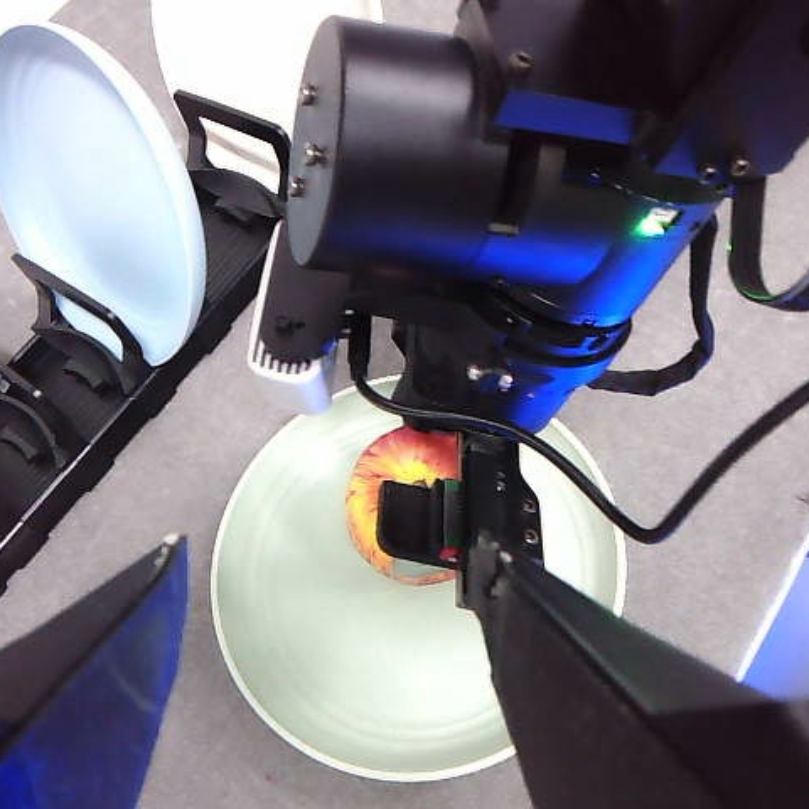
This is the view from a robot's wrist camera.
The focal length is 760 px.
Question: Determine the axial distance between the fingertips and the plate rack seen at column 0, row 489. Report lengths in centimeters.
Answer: 31.7 cm

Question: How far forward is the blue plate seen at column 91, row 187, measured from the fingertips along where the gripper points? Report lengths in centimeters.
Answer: 37.2 cm

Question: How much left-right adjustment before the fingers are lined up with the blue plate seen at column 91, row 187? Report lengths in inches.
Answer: Left 5.8 in

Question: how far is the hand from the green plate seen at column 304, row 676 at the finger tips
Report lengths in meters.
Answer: 0.263 m

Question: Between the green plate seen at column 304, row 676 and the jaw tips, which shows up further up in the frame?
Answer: The jaw tips

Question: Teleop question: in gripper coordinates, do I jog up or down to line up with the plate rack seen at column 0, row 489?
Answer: Down

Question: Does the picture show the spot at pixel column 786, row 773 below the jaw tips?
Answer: Yes

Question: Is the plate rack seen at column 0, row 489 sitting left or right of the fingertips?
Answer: Left

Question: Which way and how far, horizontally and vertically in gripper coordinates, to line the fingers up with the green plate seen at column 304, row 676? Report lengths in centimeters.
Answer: Left 1.3 cm; down 18.3 cm

